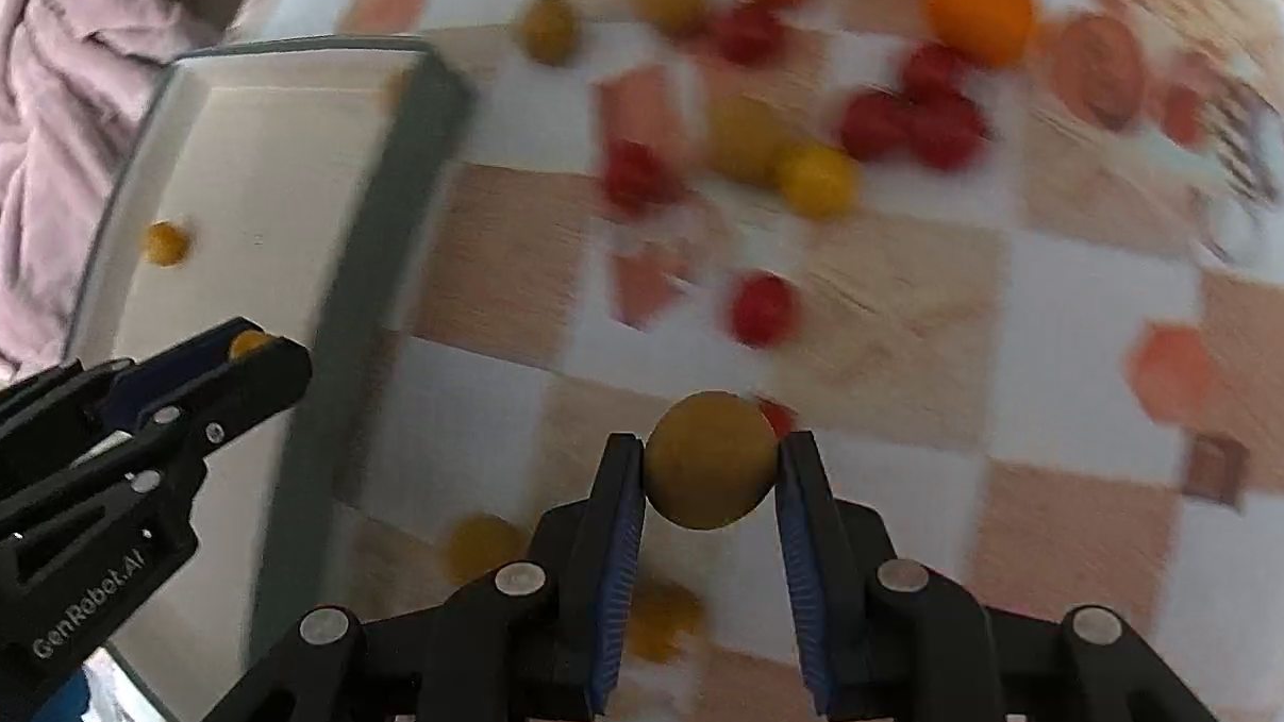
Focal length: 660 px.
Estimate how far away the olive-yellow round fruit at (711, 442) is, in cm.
11.8
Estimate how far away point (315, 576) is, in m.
0.188
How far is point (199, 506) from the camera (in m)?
0.210
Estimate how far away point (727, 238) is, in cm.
19.8
